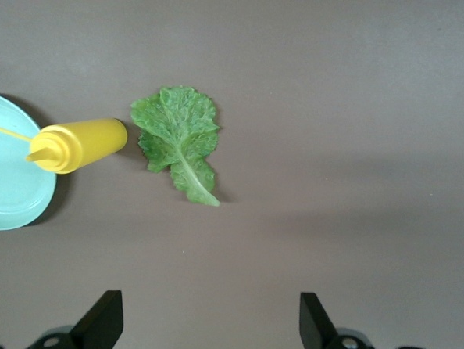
(1) Coming at the yellow bottle at pixel (62, 148) from the side opposite the green lettuce leaf: is that the left or right in the camera image?
Solution: Left
(2) Which of the yellow bottle at pixel (62, 148) or the green lettuce leaf would a right-to-left scan of the image pass over second?
Solution: The yellow bottle
(3) Which thirds line would the mint-green plate at pixel (17, 188) have to cross the centre of the frame to reach: left or right?
Solution: Right
(4) Pushing the mint-green plate at pixel (17, 188) from its left side in the image, would it travel toward the middle or the edge of the photo?
Solution: The middle
